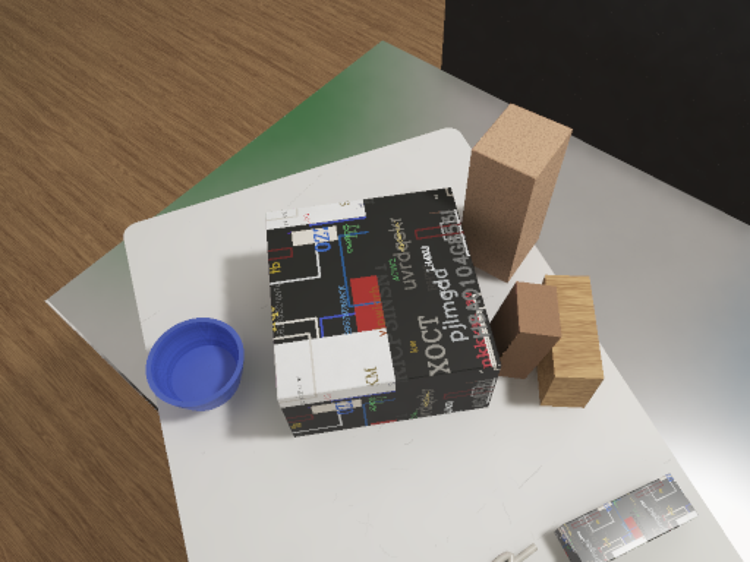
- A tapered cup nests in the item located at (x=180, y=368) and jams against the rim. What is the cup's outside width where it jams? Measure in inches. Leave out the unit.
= 3.1
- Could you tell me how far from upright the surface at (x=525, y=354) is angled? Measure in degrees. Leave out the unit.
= 0
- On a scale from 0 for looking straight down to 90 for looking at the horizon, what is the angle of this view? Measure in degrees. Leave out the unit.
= 33
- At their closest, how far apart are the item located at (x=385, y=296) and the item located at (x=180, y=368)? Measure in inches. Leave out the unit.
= 1.3
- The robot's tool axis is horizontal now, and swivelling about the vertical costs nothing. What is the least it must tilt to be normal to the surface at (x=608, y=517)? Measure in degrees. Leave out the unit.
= 90
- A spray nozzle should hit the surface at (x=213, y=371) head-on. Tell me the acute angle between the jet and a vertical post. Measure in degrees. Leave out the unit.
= 0
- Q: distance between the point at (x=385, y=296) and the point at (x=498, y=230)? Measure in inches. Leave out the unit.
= 5.2
